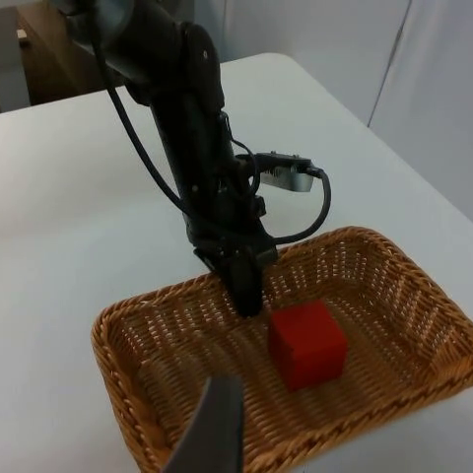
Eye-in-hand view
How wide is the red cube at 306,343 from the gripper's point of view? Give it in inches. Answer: About 2.6 in.
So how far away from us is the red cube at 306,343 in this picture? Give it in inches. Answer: About 19.8 in.
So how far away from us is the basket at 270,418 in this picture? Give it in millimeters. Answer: About 513 mm.
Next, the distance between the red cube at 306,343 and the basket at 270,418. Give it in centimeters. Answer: About 7.3 cm.
